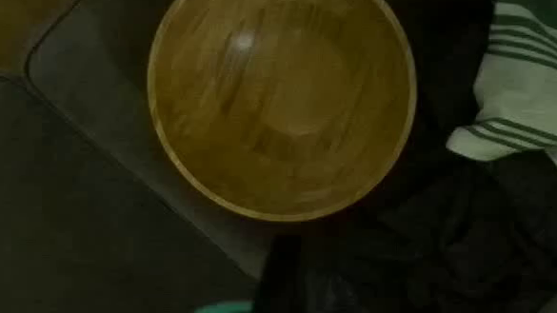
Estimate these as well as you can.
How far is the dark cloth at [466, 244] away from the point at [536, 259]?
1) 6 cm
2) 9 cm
2
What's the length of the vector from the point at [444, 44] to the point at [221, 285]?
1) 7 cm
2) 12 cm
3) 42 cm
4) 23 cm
3
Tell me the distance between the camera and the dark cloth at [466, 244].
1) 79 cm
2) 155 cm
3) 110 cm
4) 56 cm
1
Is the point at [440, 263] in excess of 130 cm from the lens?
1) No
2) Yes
1
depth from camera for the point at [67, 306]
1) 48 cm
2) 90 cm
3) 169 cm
2
